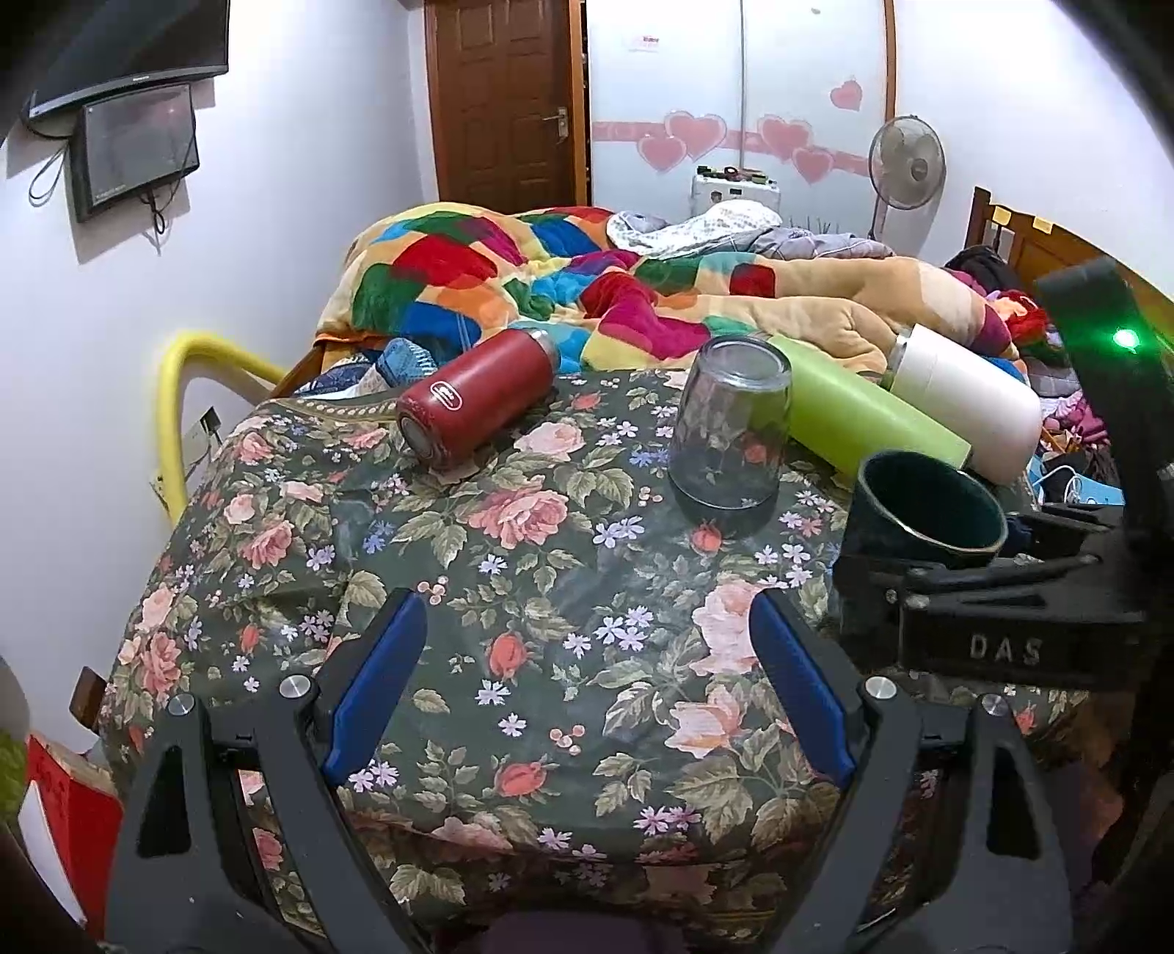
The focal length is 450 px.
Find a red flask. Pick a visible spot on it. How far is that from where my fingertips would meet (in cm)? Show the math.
Where the fingertips would meet: pixel (587, 590), depth ≈ 13.1 cm
Red flask: pixel (478, 408), depth ≈ 28.1 cm
Forward = object depth - fingertip depth = 28.1 - 13.1 = 15.0 cm
Right of the fingertips ≈ -7.0 cm
Down from the fingertips ≈ -7.6 cm
Straight-line distance = sqrt(forward^2 + right^2 + down^2) = sqrt(15.0^2 + (-7.0)^2 + (-7.6)^2) = 18.2 cm
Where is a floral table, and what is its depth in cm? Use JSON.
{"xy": [514, 588], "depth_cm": 22.9}
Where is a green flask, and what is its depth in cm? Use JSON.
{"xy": [866, 423], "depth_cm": 23.3}
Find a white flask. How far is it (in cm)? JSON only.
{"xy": [962, 401], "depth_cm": 23.5}
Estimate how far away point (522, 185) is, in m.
2.277
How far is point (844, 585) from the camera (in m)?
0.153
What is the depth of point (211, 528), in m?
0.302
